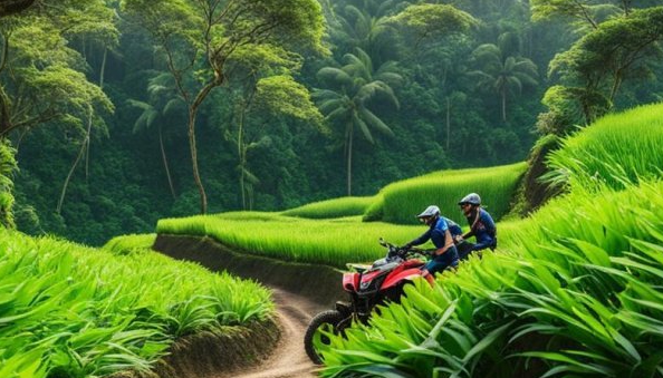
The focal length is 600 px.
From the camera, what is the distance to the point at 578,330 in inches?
115

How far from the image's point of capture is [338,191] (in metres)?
47.4

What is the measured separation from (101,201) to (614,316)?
4293 cm

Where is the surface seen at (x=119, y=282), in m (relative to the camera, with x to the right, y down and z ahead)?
(-2.54, 1.13, 7.05)

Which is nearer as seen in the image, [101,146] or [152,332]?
[152,332]

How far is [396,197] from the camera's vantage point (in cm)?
2135

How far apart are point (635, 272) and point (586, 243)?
0.28 m

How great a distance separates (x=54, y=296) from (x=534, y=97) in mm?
50192

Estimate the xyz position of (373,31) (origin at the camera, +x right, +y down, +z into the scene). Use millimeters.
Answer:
(3385, -12987, 50732)

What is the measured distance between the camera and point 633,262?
9.52 ft

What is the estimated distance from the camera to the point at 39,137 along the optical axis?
41555mm

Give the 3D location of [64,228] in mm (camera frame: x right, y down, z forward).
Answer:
(-17774, 2601, 38937)

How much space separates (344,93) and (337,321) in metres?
41.4

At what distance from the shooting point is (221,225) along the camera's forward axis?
64.4 feet

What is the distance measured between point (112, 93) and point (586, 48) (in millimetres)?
36433

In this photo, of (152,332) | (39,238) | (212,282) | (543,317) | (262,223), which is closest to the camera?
(543,317)

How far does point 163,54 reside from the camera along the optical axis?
45.0 m

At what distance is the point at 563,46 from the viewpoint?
171 ft

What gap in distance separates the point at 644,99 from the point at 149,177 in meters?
36.7

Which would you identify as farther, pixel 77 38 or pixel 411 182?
pixel 77 38

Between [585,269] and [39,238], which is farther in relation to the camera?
[39,238]

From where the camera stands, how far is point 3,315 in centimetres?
437

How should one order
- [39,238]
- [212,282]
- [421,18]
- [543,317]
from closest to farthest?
[543,317] → [212,282] → [39,238] → [421,18]
